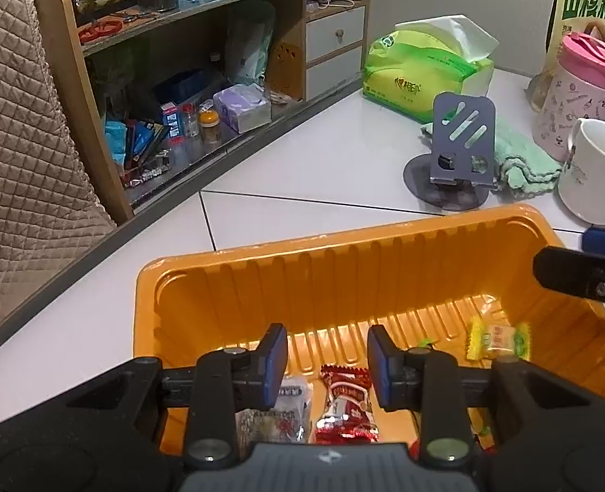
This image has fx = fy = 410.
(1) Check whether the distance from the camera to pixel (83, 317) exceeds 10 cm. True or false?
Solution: True.
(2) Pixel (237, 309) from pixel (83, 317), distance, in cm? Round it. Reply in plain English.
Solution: About 14 cm.
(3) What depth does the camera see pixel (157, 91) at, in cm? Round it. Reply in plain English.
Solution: 100 cm or so.
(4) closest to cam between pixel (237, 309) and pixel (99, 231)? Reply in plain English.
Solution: Pixel (237, 309), I think.
